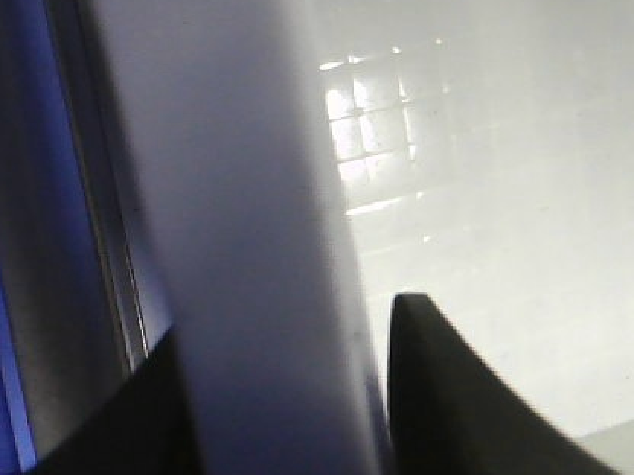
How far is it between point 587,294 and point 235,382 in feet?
0.83

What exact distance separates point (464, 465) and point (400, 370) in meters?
0.03

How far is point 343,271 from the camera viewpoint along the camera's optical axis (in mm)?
78

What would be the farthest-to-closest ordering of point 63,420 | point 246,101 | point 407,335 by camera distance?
point 63,420
point 407,335
point 246,101

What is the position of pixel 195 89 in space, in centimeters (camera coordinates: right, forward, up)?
(-1.2, 7.2, 1.4)

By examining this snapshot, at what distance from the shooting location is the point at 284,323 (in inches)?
3.06

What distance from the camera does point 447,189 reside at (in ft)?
0.94

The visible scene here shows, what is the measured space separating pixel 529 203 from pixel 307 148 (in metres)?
0.24

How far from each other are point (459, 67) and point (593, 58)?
56 mm

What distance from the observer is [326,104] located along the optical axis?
0.28 meters

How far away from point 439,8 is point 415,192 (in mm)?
70

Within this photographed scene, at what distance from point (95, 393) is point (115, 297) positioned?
0.109 ft

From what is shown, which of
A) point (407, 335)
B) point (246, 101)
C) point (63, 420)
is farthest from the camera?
point (63, 420)

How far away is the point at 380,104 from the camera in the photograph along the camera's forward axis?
27.9cm

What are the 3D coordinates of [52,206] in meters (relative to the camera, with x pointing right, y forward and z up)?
(-0.094, 0.269, 0.011)

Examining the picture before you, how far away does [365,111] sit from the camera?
0.28m

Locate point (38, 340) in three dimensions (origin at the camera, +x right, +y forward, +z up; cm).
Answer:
(-9.7, 26.9, -3.6)

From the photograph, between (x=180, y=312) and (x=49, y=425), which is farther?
(x=49, y=425)

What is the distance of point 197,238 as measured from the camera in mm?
76

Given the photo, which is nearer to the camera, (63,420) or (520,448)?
(520,448)

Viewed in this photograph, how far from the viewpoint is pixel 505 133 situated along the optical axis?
29.0cm

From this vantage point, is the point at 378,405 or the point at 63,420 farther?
the point at 63,420

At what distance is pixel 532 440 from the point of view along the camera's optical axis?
8.2 centimetres
